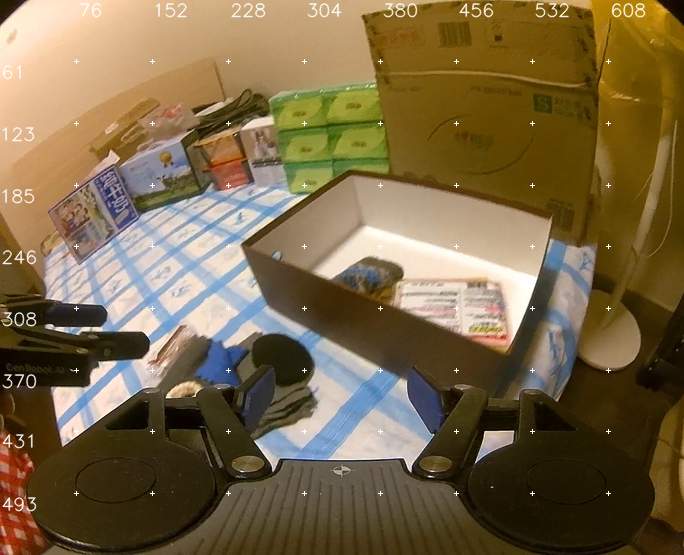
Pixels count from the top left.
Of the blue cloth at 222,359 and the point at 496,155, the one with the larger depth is the point at 496,155.
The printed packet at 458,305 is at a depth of 36.5 centimeters.
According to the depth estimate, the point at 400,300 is 39.4 centimeters from the camera.
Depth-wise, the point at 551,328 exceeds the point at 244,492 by 30.0 centimeters.
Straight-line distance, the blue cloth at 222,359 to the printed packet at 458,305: 30.0 centimeters.
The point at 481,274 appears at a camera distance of 44.8 centimeters.
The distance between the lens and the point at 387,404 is 33.4 centimeters.
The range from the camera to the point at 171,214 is 86.6 centimeters.
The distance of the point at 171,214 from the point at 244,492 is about 99.9 centimeters.
